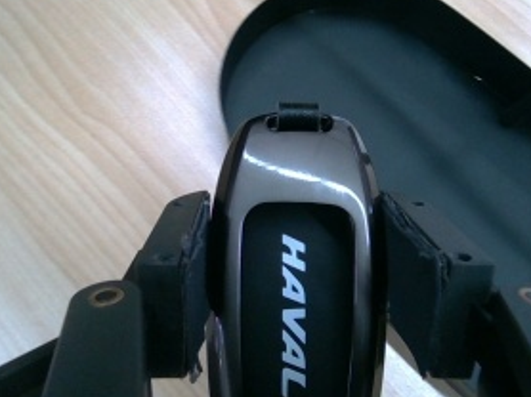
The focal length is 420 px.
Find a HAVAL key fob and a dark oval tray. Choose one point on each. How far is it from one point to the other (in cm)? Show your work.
HAVAL key fob: pixel (297, 323), depth: about 8.7 cm
Dark oval tray: pixel (354, 44), depth: about 26.8 cm
Offset in the image plane: about 13.8 cm
Depth offset = 26.8 - 8.7 = 18.1 cm
Total distance = sqrt(offset in the image plane^2 + depth offset^2) = sqrt(13.8^2 + 18.1^2) = 22.8 cm
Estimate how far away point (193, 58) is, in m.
0.266
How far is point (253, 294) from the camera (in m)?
0.088
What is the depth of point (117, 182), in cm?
24.4
